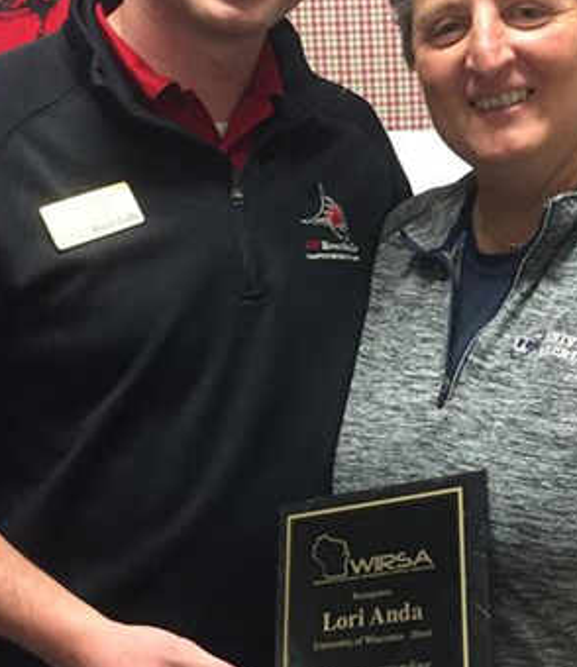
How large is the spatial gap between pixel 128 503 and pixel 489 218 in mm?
478

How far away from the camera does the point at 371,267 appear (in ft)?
3.89

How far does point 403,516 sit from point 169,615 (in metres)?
0.29

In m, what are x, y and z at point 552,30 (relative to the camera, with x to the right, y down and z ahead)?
(0.25, -0.29, 0.95)

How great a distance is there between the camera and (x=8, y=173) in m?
1.06

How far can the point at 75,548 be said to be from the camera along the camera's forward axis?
1.09m

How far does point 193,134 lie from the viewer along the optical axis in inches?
42.5

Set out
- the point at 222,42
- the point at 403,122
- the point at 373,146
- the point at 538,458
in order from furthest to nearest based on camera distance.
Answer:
1. the point at 403,122
2. the point at 373,146
3. the point at 222,42
4. the point at 538,458

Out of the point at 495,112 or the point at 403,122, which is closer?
the point at 495,112

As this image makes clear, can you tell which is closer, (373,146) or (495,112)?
(495,112)

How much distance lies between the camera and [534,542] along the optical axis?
929 mm

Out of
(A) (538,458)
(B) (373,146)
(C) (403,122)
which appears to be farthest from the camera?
(C) (403,122)

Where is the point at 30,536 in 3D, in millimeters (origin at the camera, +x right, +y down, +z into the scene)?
(-261, 206, 1093)

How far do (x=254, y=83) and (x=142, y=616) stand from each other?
1.95ft

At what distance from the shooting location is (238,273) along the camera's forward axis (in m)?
1.08

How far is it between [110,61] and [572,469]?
0.63 m

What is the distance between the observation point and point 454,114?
101cm

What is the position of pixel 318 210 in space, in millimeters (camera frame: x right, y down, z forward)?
(35, -139, 1155)

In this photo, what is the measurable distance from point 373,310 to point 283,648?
370mm

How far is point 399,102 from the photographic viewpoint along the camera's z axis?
1502 millimetres

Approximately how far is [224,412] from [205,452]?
4 centimetres

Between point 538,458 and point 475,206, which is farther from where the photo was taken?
point 475,206

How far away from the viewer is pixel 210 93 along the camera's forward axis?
3.75ft
